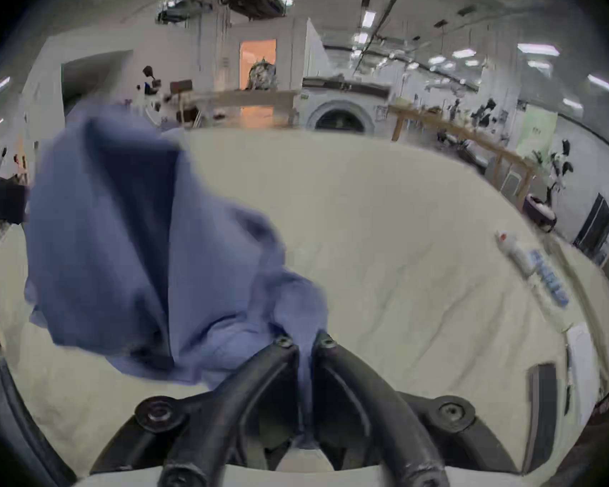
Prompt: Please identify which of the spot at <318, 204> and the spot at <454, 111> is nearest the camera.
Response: That's the spot at <318, 204>.

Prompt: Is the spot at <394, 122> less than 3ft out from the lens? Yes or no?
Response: no

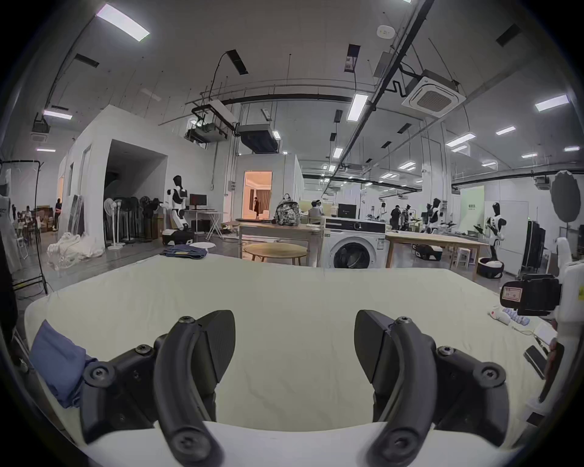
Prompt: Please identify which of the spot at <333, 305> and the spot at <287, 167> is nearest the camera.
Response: That's the spot at <333, 305>.

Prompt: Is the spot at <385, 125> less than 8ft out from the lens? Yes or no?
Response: no

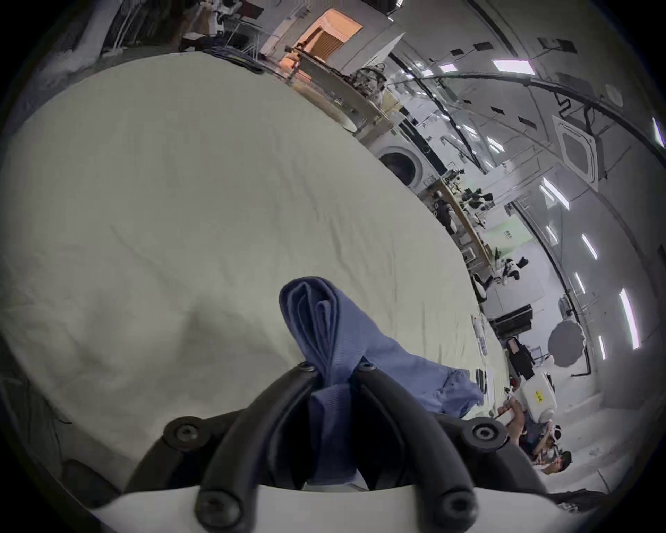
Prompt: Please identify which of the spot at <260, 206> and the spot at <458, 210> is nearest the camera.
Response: That's the spot at <260, 206>.

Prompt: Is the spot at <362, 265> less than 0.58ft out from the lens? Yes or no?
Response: no

